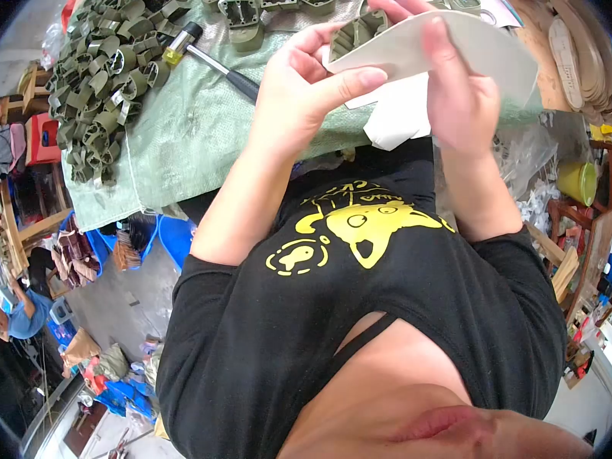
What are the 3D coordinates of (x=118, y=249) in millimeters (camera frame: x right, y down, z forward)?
(-1134, 117, 1093)

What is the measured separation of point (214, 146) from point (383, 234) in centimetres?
27.6

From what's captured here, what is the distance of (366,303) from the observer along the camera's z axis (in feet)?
0.599

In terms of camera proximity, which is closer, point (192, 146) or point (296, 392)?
point (296, 392)

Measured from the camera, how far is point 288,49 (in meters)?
0.138

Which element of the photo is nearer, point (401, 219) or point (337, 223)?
point (401, 219)

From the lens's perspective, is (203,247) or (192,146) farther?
(192,146)

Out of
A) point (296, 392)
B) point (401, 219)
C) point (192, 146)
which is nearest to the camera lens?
point (296, 392)

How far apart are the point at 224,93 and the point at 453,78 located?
0.322 metres

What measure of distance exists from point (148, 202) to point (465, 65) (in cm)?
46.6

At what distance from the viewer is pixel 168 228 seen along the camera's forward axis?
1098 millimetres

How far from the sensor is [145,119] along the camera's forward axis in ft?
1.045

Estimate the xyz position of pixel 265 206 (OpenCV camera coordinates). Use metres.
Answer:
(-0.043, -0.025, 0.253)

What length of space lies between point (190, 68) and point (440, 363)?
0.489m

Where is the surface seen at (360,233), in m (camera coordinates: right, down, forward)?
(0.056, 0.004, 0.237)

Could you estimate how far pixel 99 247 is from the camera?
4.187 ft

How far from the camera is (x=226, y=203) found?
9.72 inches

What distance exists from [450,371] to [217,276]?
251 millimetres

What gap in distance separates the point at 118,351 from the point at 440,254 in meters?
3.148

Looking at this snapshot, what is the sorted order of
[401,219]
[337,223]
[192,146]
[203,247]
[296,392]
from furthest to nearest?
[192,146], [203,247], [337,223], [401,219], [296,392]

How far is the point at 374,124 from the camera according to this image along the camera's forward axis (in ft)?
1.021

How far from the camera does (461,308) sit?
0.491 ft

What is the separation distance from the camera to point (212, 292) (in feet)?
0.752
